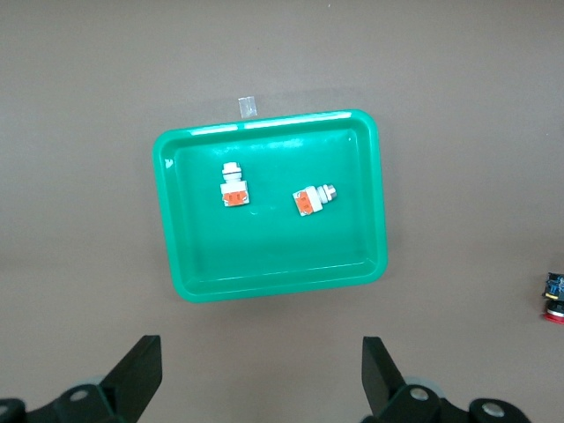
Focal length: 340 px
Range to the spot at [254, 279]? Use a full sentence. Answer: The image puts the spot at [254, 279] at a depth of 55.2 cm.
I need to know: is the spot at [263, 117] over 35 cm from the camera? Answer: Yes
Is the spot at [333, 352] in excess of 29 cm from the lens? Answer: Yes
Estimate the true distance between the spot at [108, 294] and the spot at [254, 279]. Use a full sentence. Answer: A straight line from the spot at [108, 294] to the spot at [254, 279] would be 24.7 cm long.
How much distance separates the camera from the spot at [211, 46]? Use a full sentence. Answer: Judging by eye, the spot at [211, 46] is 50.7 cm from the camera.
